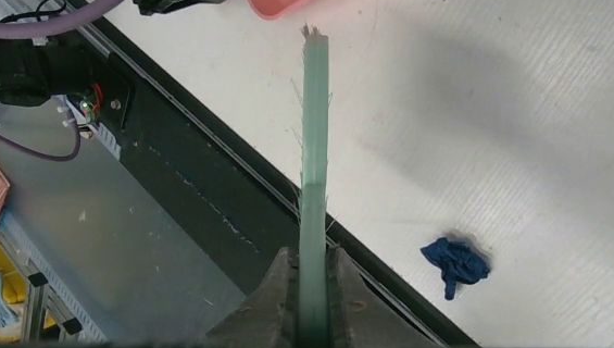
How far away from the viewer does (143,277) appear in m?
0.676

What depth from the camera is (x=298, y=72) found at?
0.443 m

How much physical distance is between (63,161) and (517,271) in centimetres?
67.9

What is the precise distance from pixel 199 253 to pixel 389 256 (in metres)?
0.268

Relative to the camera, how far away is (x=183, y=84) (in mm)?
542

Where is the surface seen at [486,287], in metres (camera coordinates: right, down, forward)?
(0.146, 0.093, 0.373)

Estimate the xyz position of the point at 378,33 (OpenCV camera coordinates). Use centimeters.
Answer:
(5.9, -11.5, 38.9)

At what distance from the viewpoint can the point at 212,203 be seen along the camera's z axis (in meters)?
0.554

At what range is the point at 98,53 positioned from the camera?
63.1cm

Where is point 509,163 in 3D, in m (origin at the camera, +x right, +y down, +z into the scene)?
(0.151, -0.008, 0.346)

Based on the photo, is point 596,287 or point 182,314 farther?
point 182,314

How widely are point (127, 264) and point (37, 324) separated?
0.377 meters

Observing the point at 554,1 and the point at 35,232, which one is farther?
the point at 35,232

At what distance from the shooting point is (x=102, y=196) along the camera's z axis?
69.7cm

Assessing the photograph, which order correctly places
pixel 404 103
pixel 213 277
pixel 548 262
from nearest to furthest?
pixel 548 262 < pixel 404 103 < pixel 213 277

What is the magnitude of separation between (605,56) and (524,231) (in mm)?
131

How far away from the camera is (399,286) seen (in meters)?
0.423

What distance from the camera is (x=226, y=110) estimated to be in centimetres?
50.8

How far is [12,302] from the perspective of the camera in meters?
2.133

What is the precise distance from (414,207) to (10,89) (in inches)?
18.72

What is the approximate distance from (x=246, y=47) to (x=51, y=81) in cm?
28.4

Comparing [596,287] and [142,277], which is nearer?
[596,287]

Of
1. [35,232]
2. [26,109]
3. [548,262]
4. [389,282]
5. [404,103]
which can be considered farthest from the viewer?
[35,232]
